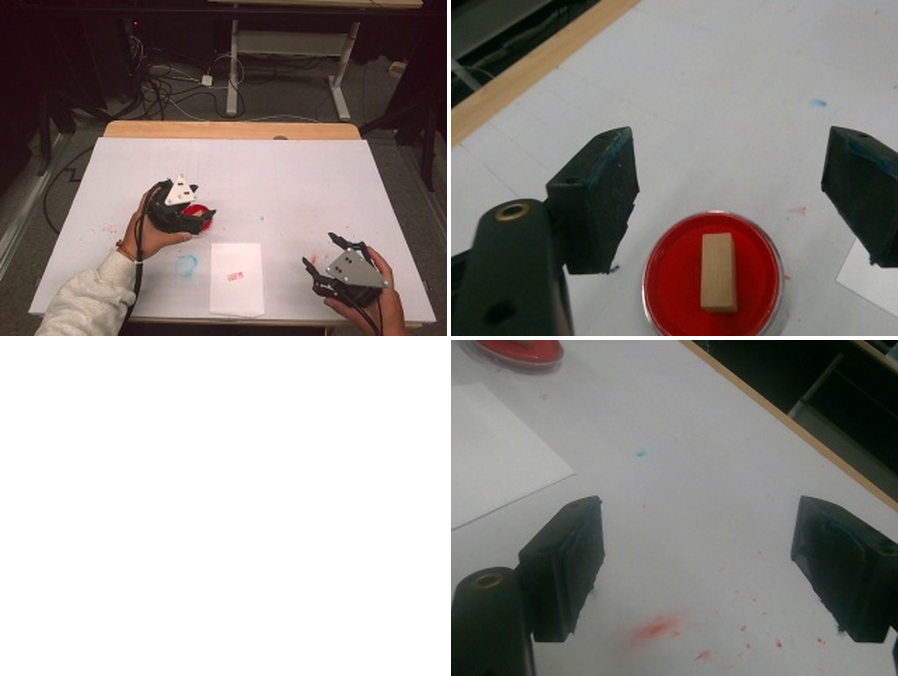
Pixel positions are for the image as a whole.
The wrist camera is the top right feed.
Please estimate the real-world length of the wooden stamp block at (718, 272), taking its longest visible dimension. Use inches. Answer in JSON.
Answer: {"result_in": 1.4}
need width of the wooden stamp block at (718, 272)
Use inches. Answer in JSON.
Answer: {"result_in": 0.6}
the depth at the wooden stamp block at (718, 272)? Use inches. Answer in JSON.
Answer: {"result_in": 5.7}
